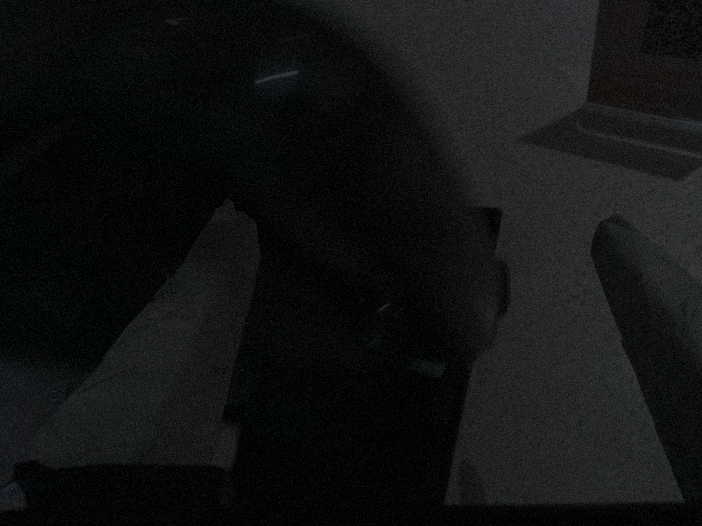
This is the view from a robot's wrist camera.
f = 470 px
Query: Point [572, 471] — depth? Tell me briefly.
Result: The camera is 22.1 centimetres from point [572, 471].
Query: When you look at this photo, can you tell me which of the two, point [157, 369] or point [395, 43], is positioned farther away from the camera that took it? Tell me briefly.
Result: It would be point [395, 43].
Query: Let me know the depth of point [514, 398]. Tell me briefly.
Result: Depth: 24.4 centimetres.
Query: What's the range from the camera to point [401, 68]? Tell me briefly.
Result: 38.1 centimetres, roughly.
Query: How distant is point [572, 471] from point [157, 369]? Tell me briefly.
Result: Roughly 21.8 centimetres.
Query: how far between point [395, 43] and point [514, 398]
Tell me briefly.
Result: Around 30.4 centimetres.
